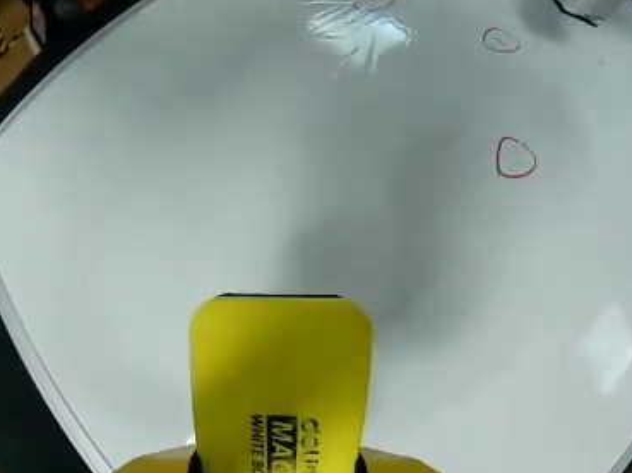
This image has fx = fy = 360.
the point at (365,76)/the point at (533,350) farther from lens ... point at (365,76)
the point at (418,35) camera depth (metres) ... 0.245
distance camera to the point at (17,391) (metres) ... 0.183
the point at (24,103) depth (from camera) (metres) ... 0.238
the point at (512,311) z-depth (metres) ... 0.200
the point at (350,7) depth estimate (metres) ... 0.250
3D distance between the point at (365,76) and the point at (24,103) (metres) ... 0.296
